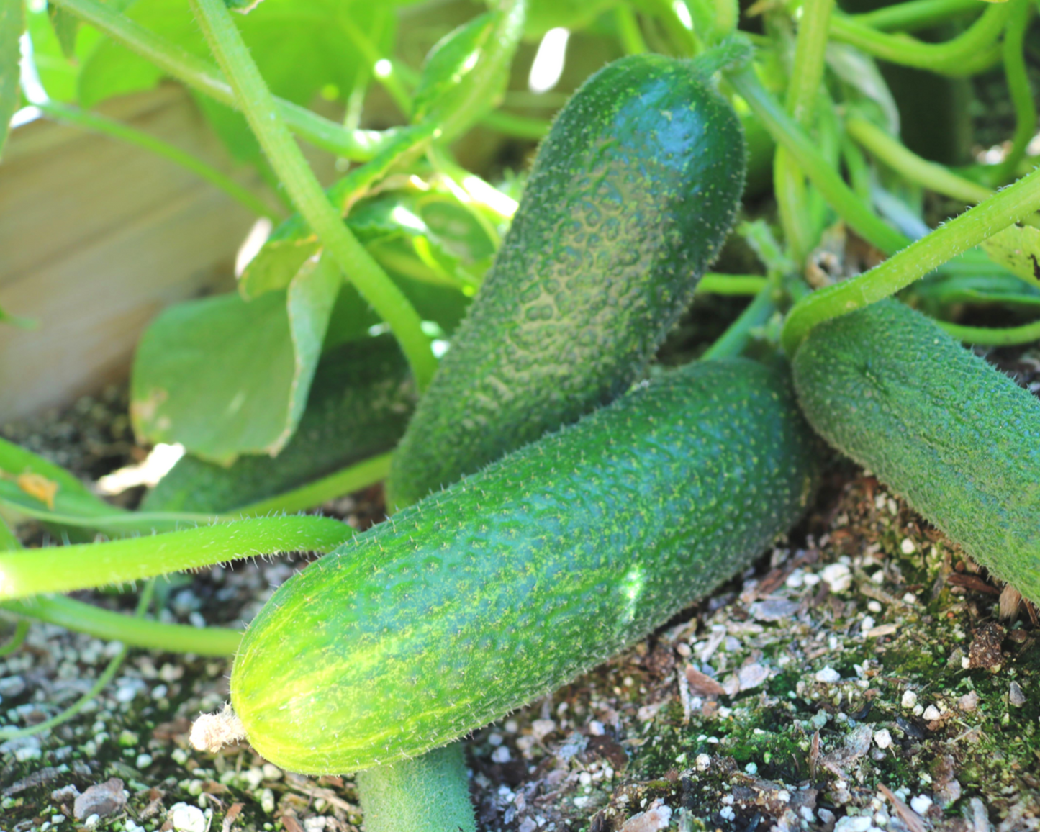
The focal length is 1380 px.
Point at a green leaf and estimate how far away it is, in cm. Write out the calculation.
Position in the image: (232, 367)
Endpoints: (138, 434), (340, 284)
Size in pixels = √((340 - 138)² + (434 - 284)²) = 252 px
Actual size ≈ 6.4 cm
Distance = focal length × actual size / size in pixels = 1380 × 6.4 / 252 = 35.0 cm
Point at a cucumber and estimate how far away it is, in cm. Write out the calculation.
Position in the image: (526, 571)
Endpoints: (243, 725), (801, 417)
Size in pixels = √((801 - 243)² + (725 - 417)²) = 637 px
Actual size ≈ 12.1 cm
Distance = focal length × actual size / size in pixels = 1380 × 12.1 / 637 = 26.2 cm
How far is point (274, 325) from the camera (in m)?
0.353
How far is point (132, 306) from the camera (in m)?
0.402
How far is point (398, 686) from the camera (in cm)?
24.9
